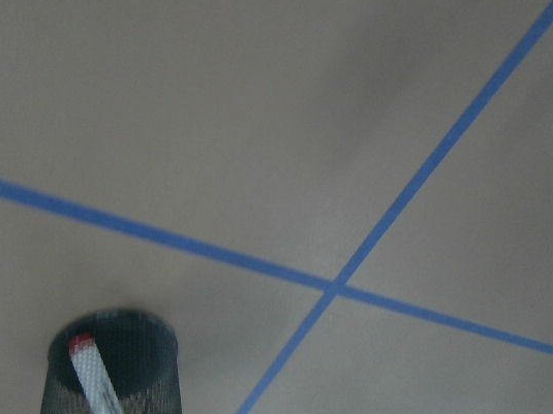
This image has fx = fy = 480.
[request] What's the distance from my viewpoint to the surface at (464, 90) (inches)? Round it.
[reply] 11 inches
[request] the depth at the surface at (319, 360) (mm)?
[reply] 409 millimeters
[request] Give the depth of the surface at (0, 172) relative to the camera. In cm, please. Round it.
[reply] 25 centimeters
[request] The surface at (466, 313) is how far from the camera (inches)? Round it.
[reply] 16 inches
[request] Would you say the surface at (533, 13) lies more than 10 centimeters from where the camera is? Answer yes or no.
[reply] yes
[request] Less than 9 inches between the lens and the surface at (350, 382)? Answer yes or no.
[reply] no
